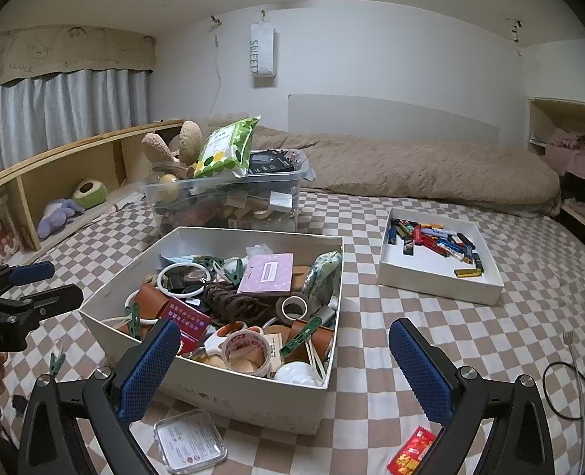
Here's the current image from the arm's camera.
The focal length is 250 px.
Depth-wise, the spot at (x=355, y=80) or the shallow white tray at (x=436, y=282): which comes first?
The shallow white tray at (x=436, y=282)
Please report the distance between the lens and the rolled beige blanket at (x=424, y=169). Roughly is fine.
About 80 centimetres
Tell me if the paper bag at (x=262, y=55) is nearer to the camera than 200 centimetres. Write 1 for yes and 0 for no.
1
